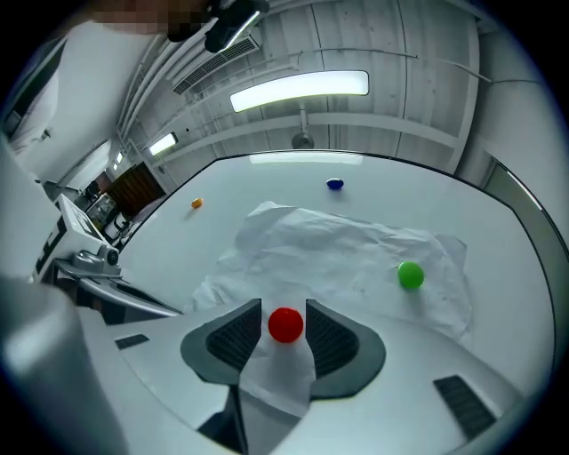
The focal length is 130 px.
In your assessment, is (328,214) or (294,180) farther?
(294,180)

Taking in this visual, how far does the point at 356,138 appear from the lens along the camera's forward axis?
109.5cm

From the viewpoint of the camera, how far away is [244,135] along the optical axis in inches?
57.33

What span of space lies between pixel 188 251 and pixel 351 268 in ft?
0.746

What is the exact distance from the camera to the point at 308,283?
0.126 m

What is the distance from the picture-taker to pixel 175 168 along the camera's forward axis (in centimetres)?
217.1

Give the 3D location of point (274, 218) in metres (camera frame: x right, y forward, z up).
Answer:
(-0.014, 0.194, 0.016)

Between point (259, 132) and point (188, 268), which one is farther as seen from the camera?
point (259, 132)

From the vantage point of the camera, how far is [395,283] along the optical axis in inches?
4.11

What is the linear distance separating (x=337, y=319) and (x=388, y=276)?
0.090 m

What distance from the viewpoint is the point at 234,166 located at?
393 mm

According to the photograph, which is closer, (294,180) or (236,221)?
(236,221)

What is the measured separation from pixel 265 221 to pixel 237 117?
1.783 metres

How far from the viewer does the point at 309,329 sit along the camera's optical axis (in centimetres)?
8.6

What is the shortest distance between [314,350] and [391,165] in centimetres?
37.5

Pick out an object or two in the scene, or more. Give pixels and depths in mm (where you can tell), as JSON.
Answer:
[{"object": "red magnet", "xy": [284, 324]}, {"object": "blue magnet", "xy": [335, 184], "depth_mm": 215}]

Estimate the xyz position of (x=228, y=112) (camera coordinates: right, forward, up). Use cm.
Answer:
(-67.6, 125.0, 141.6)

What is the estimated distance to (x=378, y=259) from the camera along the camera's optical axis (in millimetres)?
126
